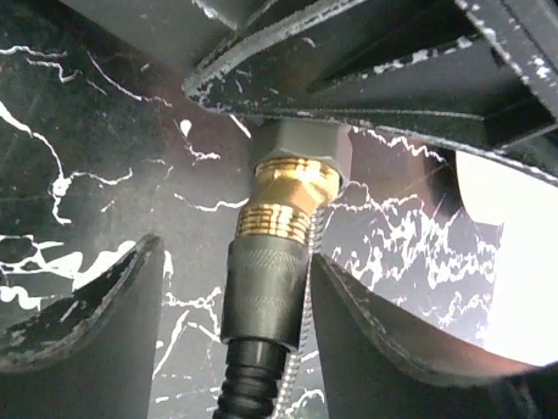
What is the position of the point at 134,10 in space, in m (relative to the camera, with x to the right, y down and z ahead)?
(-0.037, -0.051, 0.117)

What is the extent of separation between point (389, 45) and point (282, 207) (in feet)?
0.157

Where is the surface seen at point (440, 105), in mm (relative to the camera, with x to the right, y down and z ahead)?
(41, -27, 124)

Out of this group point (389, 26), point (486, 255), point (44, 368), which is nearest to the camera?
point (44, 368)

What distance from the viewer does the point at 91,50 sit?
0.155 m

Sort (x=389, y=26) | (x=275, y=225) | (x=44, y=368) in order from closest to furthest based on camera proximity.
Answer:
1. (x=44, y=368)
2. (x=389, y=26)
3. (x=275, y=225)

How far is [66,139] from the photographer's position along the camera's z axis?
0.153m

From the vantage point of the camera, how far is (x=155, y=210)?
7.27 inches

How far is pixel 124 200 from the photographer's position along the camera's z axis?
6.83 inches

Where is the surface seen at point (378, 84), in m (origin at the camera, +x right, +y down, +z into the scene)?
(0.025, -0.031, 0.120)

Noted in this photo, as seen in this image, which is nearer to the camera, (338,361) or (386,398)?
(386,398)

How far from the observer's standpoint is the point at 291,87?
0.126 metres

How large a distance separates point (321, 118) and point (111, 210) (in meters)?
0.085

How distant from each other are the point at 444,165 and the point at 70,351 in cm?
38.7

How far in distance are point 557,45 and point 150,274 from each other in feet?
0.338

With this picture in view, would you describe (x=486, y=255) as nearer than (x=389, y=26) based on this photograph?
No

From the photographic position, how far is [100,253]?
168 mm

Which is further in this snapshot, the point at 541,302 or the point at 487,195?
the point at 541,302

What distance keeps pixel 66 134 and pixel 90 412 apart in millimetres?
103

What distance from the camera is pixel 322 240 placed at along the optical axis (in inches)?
11.07

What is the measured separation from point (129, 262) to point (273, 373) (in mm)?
47

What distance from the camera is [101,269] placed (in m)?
0.170

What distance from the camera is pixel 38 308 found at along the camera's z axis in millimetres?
152
